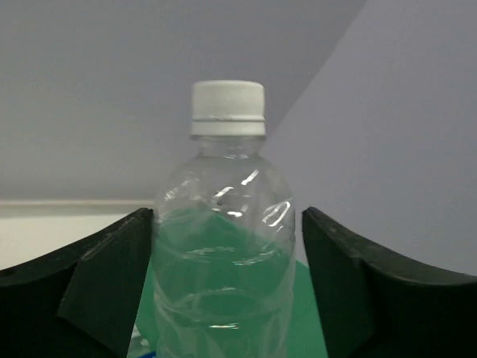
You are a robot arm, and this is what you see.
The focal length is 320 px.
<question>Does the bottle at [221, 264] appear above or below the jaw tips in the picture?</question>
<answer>below</answer>
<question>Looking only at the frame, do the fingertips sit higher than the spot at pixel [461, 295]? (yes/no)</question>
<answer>yes</answer>
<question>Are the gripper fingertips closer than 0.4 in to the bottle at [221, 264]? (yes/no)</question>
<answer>no</answer>
